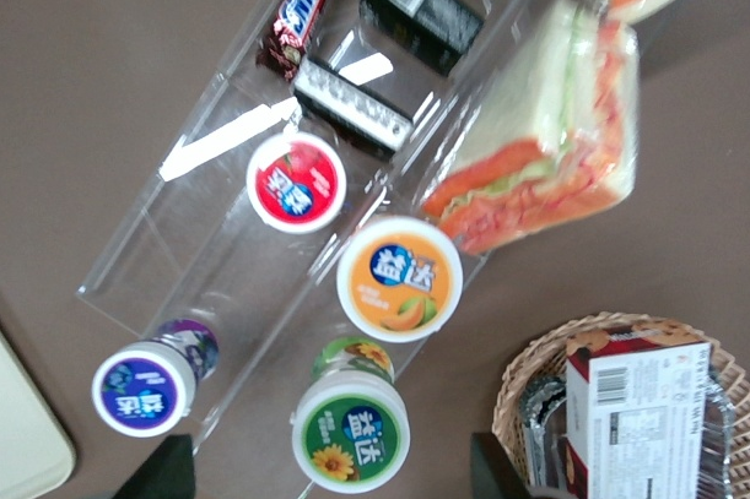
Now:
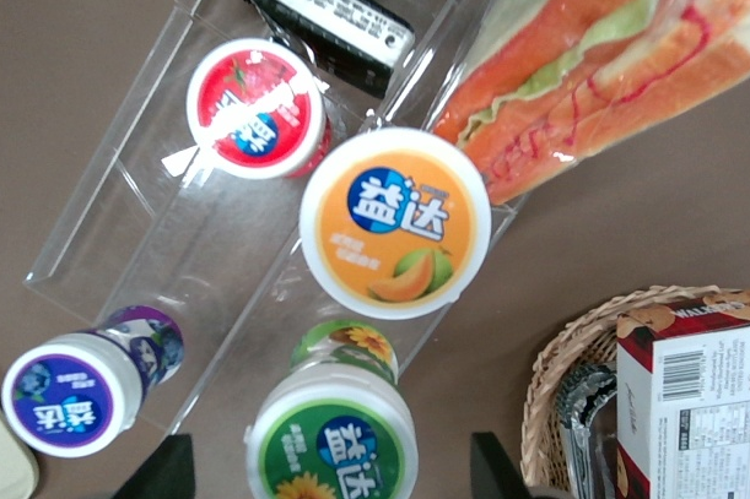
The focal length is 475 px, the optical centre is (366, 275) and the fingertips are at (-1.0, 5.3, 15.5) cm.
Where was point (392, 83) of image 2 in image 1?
[395, 159]
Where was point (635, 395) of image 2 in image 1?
[578, 401]
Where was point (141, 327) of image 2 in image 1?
[190, 337]
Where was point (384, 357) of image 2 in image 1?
[385, 366]
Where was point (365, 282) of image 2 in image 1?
[379, 317]
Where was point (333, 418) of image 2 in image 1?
[354, 407]
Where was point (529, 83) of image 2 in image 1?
[491, 186]
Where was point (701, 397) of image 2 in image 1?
[626, 403]
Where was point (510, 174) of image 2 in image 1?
[480, 236]
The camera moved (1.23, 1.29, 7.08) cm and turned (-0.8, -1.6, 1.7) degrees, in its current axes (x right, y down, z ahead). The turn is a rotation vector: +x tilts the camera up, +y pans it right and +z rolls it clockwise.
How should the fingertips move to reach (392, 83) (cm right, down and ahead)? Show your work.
In image 1: (395, 159)
Lens distortion: small
Corrected for the turn = (395, 159) rotated by (0.8, 1.6, -1.7) degrees = (405, 151)
Disparity in y = 151 - 83 = 68 px
Pixels from centre = 151 - 275 = -124 px
Depth = (focal length * move down - pixels from centre * move ahead) / disparity = (475 * 1.29 - (-124) * 7.08) / 68 = (612.75 - (-877.92)) / 68 = 1490.67 / 68 = 21.9 cm
Right of the camera = (x - centre x) * depth / focal length = (392 - 366) * 21.9 / 475 = 1.2 cm
Down from the camera = (y - centre y) * depth / focal length = (83 - 275) * 21.9 / 475 = -8.9 cm
From the fingertips = (right, down, depth) - fingertips = (1.2, -8.9, 21.9) - (-1.0, 5.3, 15.5) = (2.2, -14.2, 6.4) cm
Would the fingertips close on that exact spot? no
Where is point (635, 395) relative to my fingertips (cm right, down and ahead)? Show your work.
In image 1: (578, 401)
Lens distortion: small
Corrected for the turn = (578, 401) rotated by (0.8, 1.6, -1.7) degrees = (597, 389)
Disparity in x = 597 - 635 = -38 px
Pixels from centre = 597 - 366 = 231 px
Depth = (focal length * move right - pixels from centre * move ahead) / disparity = (475 * 1.23 - 231 * 7.08) / (-38) = (584.25 - 1635.48) / (-38) = -1051.23 / (-38) = 27.7 cm
Right of the camera ~ 15.9 cm
Down from the camera ~ 7.1 cm
From the fingertips = (right, down, depth) - fingertips = (15.9, 7.1, 27.7) - (-1.0, 5.3, 15.5) = (16.9, 1.8, 12.2) cm
Would the fingertips close on that exact spot? no
